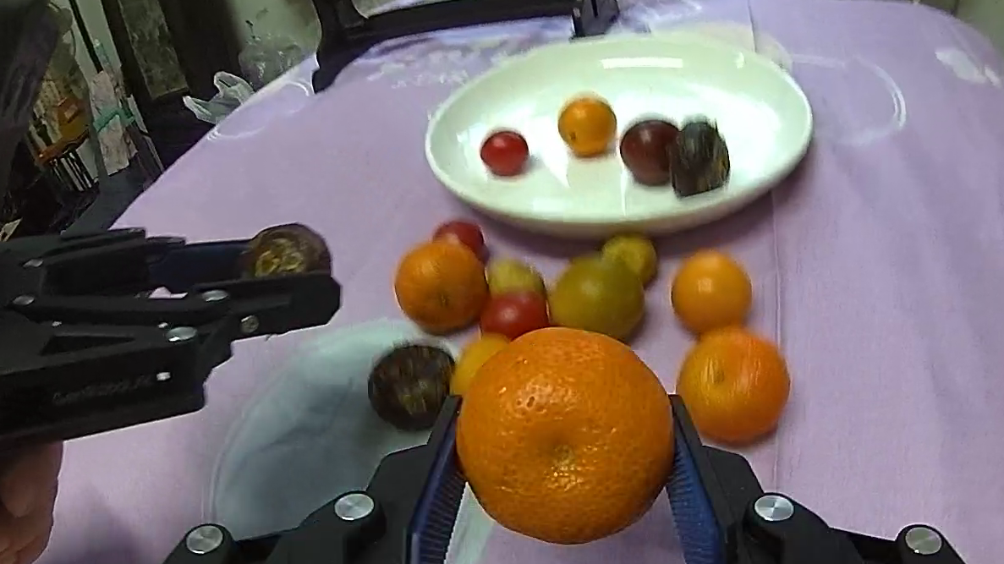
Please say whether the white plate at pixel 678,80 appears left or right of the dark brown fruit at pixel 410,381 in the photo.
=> Right
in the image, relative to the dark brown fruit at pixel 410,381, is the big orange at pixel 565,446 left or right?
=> Right
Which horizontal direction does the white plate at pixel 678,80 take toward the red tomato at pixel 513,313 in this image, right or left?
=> Left
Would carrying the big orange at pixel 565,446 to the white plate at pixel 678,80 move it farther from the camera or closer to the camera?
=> Farther
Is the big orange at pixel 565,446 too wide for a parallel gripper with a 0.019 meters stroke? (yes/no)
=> Yes
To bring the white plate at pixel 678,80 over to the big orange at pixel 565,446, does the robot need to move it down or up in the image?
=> Down
